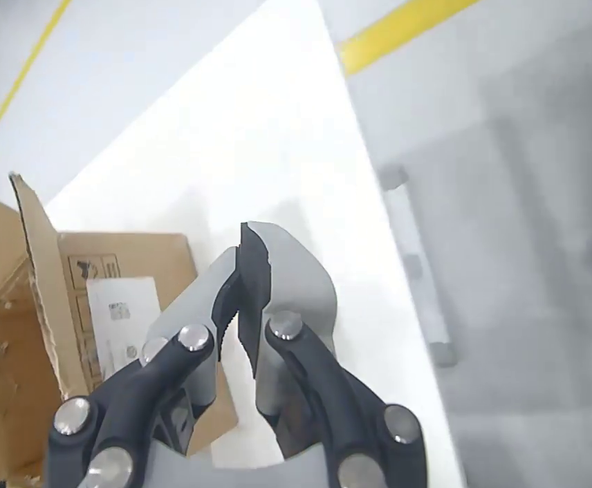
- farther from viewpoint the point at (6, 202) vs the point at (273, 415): the point at (6, 202)
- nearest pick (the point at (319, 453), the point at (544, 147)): the point at (319, 453)
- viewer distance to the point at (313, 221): 12 inches
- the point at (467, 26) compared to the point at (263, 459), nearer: the point at (263, 459)
